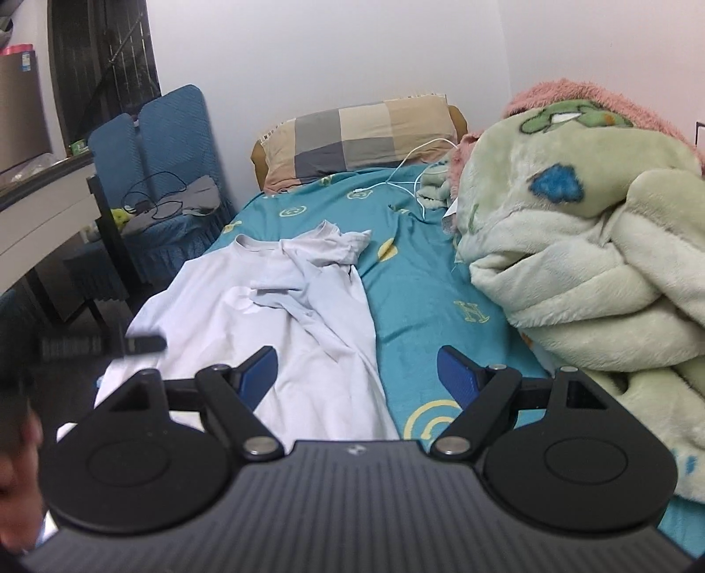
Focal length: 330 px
Where in the image do you see the pale white T-shirt, and how far from the camera (in cm)? Answer "N/A" if you can't see it. Answer: (309, 335), 39.6 cm
How far do you reckon the surface at (491, 57) is from the checked pillow at (361, 137)? Answer "N/A" if you can't see it. Answer: 71.0 cm
which is nearer, the heaped green fleece blanket at (573, 247) or the surface at (374, 269)
Answer "N/A" if you can't see it. Answer: the heaped green fleece blanket at (573, 247)
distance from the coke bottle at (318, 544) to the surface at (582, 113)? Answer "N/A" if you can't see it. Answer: N/A
Report the depth value at the surface at (574, 378). Answer: 7.6 cm
Using depth, how far is the surface at (142, 325) from the surface at (356, 242)? Answer: 41.1 cm
Point to a teal bed sheet, then give the depth in cm. Answer "N/A" if you can't see it. Answer: (419, 273), 51.9 cm
